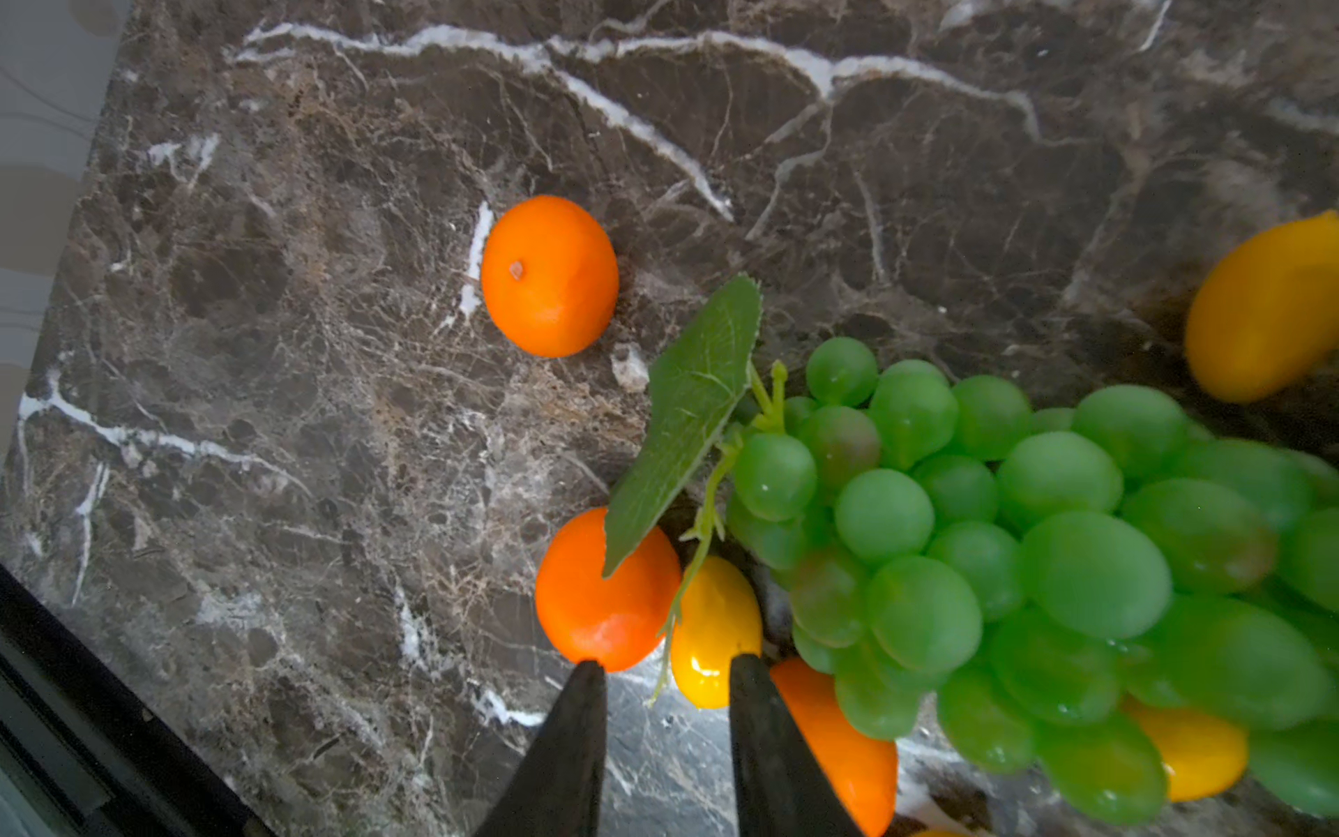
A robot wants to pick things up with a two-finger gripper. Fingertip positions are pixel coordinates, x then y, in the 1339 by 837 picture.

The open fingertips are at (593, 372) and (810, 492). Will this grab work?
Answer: Yes

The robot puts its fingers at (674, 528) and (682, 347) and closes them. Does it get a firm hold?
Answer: No

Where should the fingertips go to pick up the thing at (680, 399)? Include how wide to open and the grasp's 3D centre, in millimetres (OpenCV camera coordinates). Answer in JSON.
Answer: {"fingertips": [[621, 578], [760, 252]], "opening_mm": 89, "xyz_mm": [5, 2, 124]}

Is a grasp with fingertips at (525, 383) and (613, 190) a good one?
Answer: Yes

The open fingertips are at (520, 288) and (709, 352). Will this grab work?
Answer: No

